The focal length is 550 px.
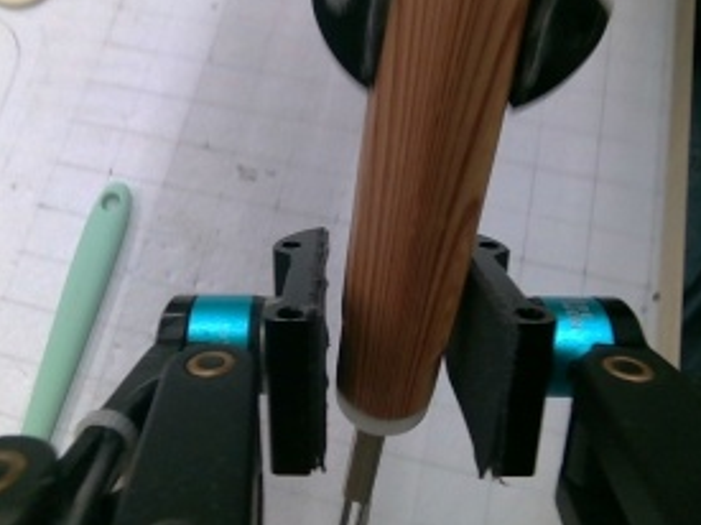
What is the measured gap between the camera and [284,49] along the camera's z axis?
0.766 feet

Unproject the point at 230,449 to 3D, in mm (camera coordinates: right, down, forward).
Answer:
(-12, 18, 54)

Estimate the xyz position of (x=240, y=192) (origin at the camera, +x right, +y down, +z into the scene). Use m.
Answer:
(-0.043, -0.028, 0.216)

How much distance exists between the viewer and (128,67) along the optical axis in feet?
0.758

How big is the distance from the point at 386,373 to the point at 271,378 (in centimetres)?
1.7

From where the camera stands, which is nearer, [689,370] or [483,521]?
[483,521]

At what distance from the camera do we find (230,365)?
6.7cm

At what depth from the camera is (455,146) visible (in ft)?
0.216

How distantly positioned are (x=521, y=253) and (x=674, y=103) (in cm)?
9.6

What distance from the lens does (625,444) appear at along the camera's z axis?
0.057 m

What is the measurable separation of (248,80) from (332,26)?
169mm

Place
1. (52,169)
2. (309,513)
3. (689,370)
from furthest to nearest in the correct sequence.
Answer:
(689,370) → (52,169) → (309,513)

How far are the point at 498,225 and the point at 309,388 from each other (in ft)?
0.514

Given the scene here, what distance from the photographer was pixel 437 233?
0.233 ft

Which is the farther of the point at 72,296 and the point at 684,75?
the point at 684,75

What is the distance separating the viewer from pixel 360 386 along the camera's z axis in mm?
82

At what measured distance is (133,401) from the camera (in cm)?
6.6

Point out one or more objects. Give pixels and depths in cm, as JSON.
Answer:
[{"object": "handle", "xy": [429, 174], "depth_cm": 6.7}]
